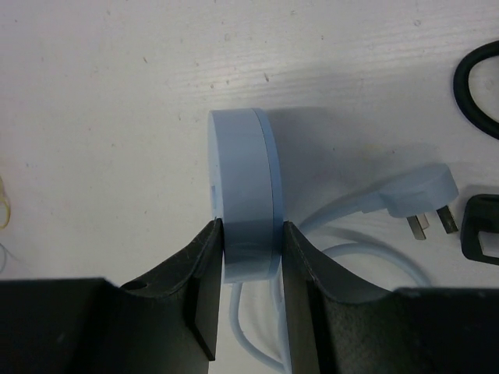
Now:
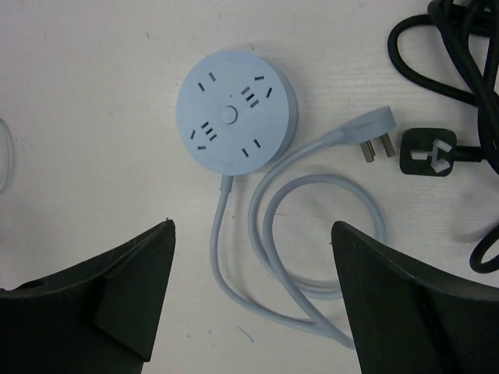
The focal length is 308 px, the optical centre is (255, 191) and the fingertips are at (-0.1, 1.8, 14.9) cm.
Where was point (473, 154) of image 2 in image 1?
out of view
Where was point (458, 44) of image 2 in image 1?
out of view
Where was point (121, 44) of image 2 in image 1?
[117, 70]
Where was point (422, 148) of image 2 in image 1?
[496, 230]
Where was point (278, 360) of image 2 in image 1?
out of view
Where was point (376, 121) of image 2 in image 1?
[431, 191]
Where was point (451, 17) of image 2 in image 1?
out of view
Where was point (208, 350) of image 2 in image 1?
out of view
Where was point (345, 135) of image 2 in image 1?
[386, 205]
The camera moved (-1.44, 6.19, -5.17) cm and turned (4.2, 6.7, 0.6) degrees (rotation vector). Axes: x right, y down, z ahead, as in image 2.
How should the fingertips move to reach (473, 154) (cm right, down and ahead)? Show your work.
Match in image 1: out of view, so can't triangulate
Estimated depth: about 21.2 cm
Right of the camera: about 15.2 cm
Down from the camera: about -2.6 cm
From the fingertips = (right, down, depth) - fingertips = (15.2, -2.6, 21.2) - (-0.1, 1.8, 14.9) = (15.3, -4.4, 6.3) cm
Between the fingers? no
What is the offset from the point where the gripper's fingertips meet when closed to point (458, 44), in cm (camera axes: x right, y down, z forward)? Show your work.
Match in image 1: out of view, so can't triangulate
Estimated depth: about 19.3 cm
Right of the camera: about 12.9 cm
Down from the camera: about -9.4 cm
From the fingertips = (right, down, depth) - fingertips = (12.9, -9.4, 19.3) - (-0.1, 1.8, 14.9) = (13.0, -11.2, 4.4) cm
Between the fingers? no
